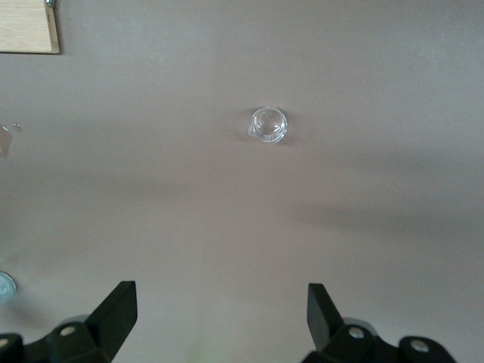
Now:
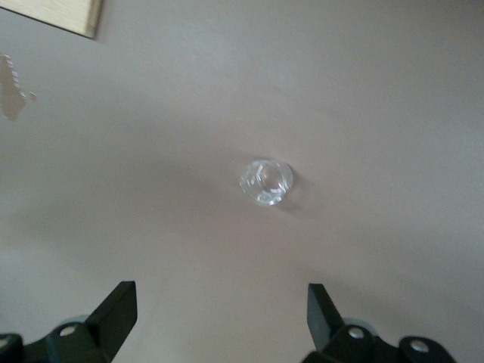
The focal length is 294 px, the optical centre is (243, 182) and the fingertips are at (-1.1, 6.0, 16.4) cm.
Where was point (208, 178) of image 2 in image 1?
[215, 141]
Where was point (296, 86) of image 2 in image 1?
[263, 41]
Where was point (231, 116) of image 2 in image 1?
[217, 83]
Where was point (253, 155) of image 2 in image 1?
[246, 109]
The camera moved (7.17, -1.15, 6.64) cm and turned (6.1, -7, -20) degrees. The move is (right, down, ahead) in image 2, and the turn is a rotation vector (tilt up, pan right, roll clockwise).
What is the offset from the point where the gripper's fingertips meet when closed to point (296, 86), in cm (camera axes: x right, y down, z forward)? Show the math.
Match in image 1: (263, 41)
Lens distortion: small
With the camera's turn undone = (263, 41) rotated by (-6.1, 7, 20) degrees = (339, 95)
Disparity in x = 339 - 296 = 43 px
Pixels from centre = 339 - 243 = 96 px
Depth = (focal length * move right - pixels from centre * move ahead) / disparity = (294 * 7.17 - 96 * 6.64) / 43 = (2107.98 - 637.44) / 43 = 1470.54 / 43 = 34.2 cm
Right of the camera = (x - centre x) * depth / focal length = (296 - 243) * 34.2 / 294 = 6.2 cm
Down from the camera = (y - centre y) * depth / focal length = (86 - 182) * 34.2 / 294 = -11.2 cm
From the fingertips = (right, down, depth) - fingertips = (6.2, -11.2, 34.2) - (-1.1, 6.0, 16.4) = (7.3, -17.2, 17.8) cm
Between the fingers? no
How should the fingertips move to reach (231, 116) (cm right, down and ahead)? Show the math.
Match in image 1: (217, 83)
Lens distortion: small
With the camera's turn undone = (217, 83) rotated by (-6.1, 7, 20) degrees = (282, 119)
Disparity in x = 282 - 231 = 51 px
Pixels from centre = 282 - 243 = 39 px
Depth = (focal length * move right - pixels from centre * move ahead) / disparity = (294 * 7.17 - 39 * 6.64) / 51 = (2107.98 - 258.96) / 51 = 1849.02 / 51 = 36.3 cm
Right of the camera = (x - centre x) * depth / focal length = (231 - 243) * 36.3 / 294 = -1.5 cm
Down from the camera = (y - centre y) * depth / focal length = (116 - 182) * 36.3 / 294 = -8.1 cm
From the fingertips = (right, down, depth) - fingertips = (-1.5, -8.1, 36.3) - (-1.1, 6.0, 16.4) = (-0.4, -14.1, 19.9) cm
Between the fingers? no
